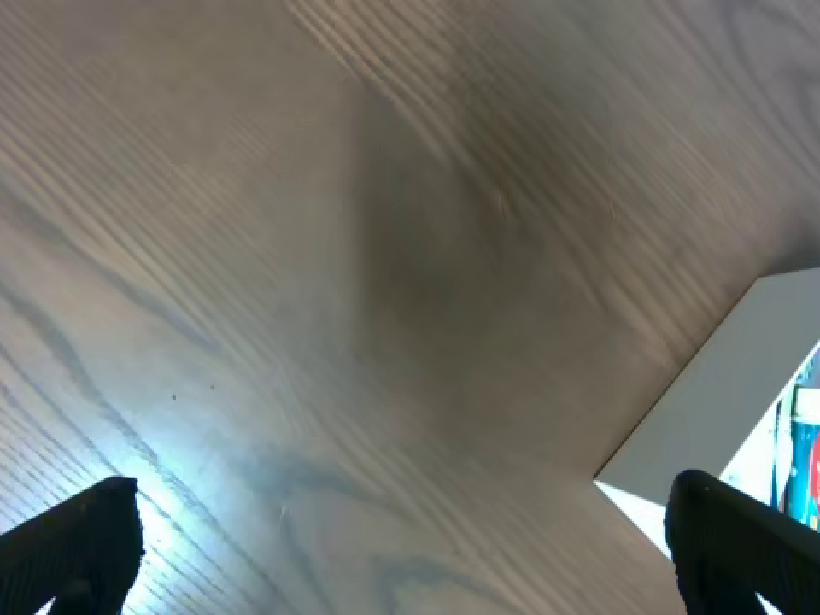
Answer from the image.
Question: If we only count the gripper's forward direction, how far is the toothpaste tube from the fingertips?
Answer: Roughly 20.7 centimetres.

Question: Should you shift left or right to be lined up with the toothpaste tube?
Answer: right

